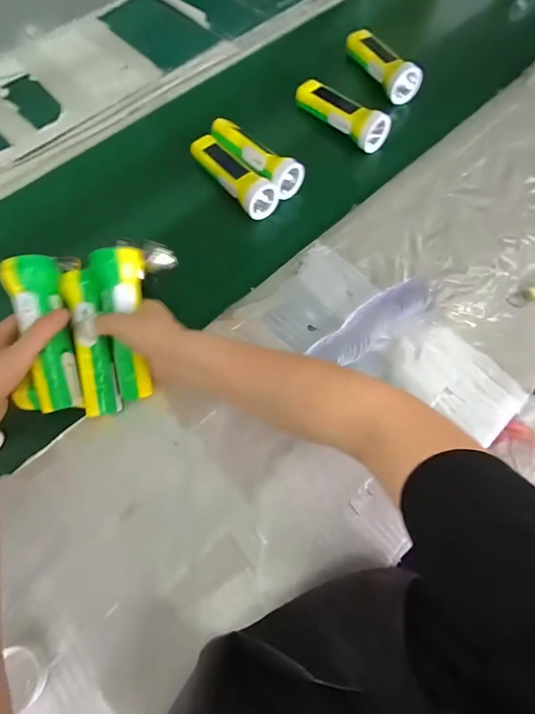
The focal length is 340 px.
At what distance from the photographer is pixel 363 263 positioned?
477mm

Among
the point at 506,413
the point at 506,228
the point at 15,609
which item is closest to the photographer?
the point at 15,609

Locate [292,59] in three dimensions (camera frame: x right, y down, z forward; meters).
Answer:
(0.047, -0.561, 0.639)

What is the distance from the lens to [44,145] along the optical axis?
1.884 feet

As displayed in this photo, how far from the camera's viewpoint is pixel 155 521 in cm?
36.9

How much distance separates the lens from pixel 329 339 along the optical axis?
0.432 m

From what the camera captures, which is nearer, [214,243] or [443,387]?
[443,387]

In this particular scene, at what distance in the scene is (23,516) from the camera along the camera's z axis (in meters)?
0.365

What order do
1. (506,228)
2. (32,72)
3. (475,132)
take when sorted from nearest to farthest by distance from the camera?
(506,228) < (475,132) < (32,72)

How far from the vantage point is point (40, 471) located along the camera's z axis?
0.383 meters

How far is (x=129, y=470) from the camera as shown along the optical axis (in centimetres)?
38.6

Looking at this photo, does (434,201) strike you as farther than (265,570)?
Yes

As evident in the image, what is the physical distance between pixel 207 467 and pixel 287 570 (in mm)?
133

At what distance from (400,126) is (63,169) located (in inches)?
23.92

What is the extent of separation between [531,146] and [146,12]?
833mm

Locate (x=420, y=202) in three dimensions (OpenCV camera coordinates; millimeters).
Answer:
(231, -233, 512)

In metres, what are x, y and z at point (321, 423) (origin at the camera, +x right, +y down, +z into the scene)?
(0.044, 0.054, 0.276)

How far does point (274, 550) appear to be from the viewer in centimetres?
35.0

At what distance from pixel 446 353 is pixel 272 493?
27.4cm

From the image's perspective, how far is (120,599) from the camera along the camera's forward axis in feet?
1.120

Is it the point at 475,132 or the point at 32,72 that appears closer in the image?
the point at 475,132

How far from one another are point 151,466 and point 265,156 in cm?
46.3

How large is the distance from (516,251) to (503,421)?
24.8 centimetres
